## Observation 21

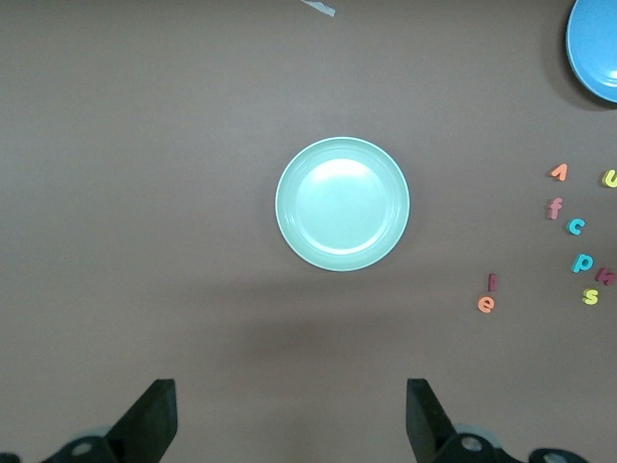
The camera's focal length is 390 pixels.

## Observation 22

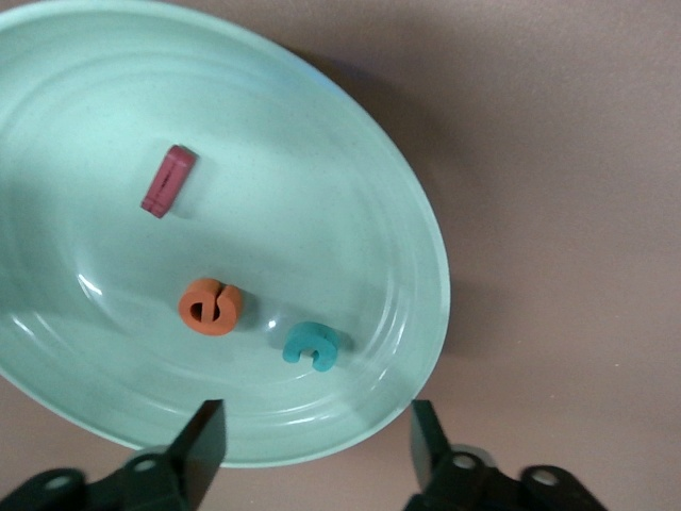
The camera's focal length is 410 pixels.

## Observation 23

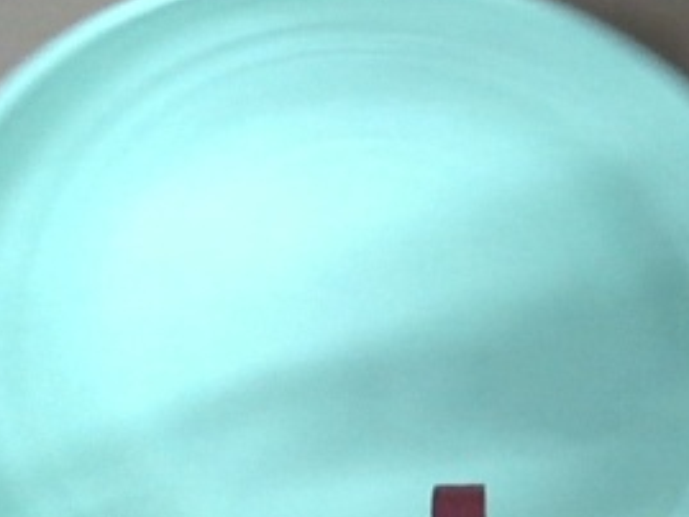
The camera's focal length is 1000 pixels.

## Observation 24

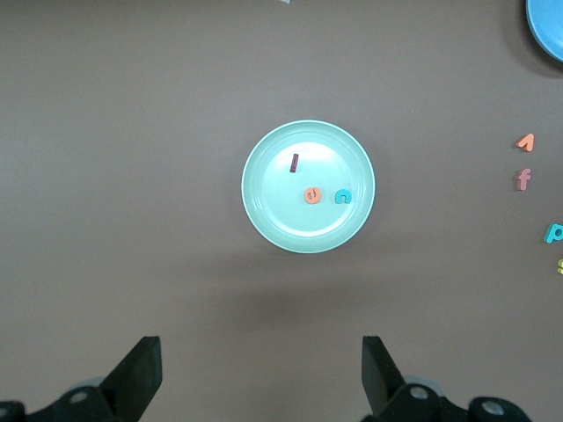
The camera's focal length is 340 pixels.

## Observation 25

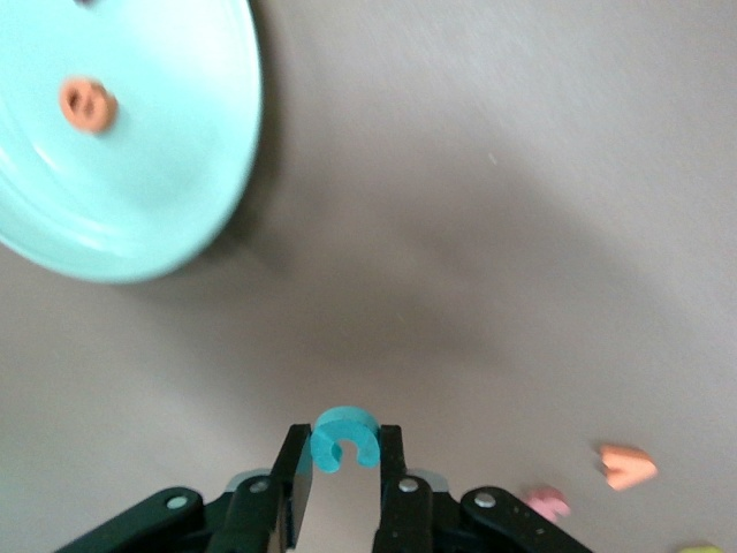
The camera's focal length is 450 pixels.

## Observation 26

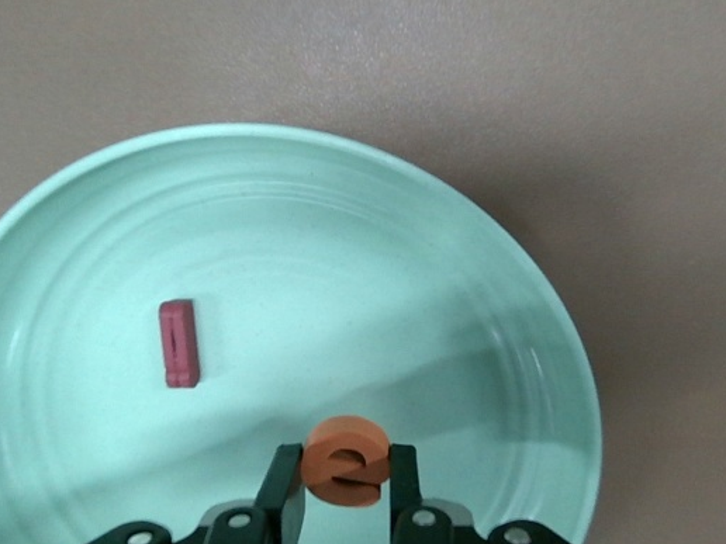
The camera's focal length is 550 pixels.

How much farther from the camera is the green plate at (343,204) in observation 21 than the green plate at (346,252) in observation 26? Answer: 430 mm
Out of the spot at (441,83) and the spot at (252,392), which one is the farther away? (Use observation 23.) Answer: the spot at (252,392)
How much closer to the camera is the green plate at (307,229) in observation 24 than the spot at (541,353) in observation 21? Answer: 93 mm
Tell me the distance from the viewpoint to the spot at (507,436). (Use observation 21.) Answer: 639 mm
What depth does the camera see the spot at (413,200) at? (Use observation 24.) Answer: 529 mm
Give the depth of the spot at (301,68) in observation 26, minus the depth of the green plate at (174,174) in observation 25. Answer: -68 mm
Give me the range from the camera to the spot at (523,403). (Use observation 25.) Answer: 240 mm
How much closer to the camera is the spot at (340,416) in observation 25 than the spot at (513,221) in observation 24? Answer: 381 mm
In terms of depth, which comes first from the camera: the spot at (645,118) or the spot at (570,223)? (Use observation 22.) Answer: the spot at (645,118)
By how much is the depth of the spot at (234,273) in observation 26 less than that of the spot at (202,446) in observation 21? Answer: 476 mm
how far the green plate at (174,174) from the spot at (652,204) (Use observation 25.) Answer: 226 mm
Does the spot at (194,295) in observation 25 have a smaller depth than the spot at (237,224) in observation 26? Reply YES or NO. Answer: NO
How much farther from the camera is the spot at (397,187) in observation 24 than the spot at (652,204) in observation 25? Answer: 334 mm
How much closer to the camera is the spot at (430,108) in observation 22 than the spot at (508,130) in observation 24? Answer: 378 mm
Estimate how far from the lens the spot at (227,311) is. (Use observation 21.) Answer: 619 mm
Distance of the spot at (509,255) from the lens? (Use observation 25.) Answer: 213 mm
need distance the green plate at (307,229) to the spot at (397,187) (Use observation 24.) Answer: 154 mm
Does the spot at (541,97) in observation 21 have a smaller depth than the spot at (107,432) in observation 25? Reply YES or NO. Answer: NO
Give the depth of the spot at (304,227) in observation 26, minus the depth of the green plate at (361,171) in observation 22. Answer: 25 mm
